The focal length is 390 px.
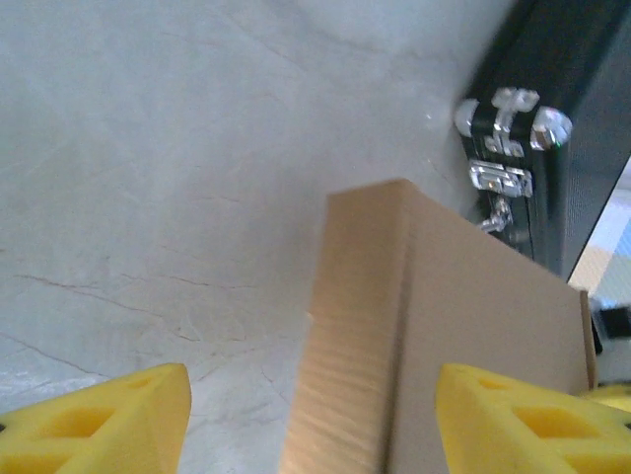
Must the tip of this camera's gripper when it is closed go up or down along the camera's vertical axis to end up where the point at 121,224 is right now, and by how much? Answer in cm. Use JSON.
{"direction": "up", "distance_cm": 3.9}

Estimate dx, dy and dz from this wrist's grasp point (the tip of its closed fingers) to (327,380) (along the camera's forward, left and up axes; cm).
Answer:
(4.1, -0.5, -1.4)

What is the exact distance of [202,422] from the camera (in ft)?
0.577

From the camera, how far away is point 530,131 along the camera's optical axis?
8.26 inches

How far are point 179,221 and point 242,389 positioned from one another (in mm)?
97

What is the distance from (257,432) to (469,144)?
0.215 m

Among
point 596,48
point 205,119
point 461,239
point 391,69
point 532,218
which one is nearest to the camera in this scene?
point 205,119

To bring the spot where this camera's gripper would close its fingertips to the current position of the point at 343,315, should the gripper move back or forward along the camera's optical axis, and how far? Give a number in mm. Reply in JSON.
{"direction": "forward", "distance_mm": 43}

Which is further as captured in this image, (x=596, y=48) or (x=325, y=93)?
(x=596, y=48)

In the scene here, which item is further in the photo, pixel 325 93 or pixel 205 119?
pixel 325 93

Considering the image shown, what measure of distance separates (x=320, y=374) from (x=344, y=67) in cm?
12.5

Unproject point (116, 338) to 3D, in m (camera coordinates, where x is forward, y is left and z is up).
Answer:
(0.132, 0.066, -0.034)

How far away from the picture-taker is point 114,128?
0.109 m

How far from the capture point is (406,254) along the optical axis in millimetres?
128

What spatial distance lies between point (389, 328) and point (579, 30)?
0.705 ft

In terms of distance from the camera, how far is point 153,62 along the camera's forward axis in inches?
4.35

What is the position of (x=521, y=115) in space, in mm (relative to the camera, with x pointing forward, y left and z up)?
(212, -117, 68)

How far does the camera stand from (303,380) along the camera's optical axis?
142 mm

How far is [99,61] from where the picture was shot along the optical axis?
0.101 meters

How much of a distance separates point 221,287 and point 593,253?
80.0 cm

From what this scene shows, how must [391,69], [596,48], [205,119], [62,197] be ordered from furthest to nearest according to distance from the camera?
[596,48]
[391,69]
[205,119]
[62,197]

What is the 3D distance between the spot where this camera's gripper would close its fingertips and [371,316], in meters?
0.041

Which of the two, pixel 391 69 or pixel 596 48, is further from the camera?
pixel 596 48

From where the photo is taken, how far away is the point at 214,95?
0.128 metres

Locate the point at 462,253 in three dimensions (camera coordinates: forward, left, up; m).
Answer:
(0.154, -0.061, -0.006)

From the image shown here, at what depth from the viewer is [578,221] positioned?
1.092ft

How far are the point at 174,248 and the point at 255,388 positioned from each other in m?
0.097
